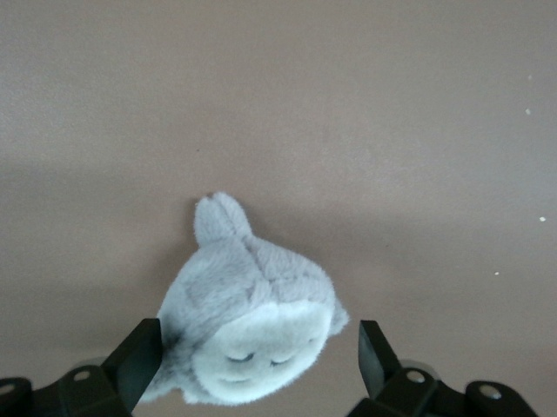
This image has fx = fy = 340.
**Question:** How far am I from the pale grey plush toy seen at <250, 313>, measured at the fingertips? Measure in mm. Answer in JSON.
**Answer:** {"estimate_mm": 32}

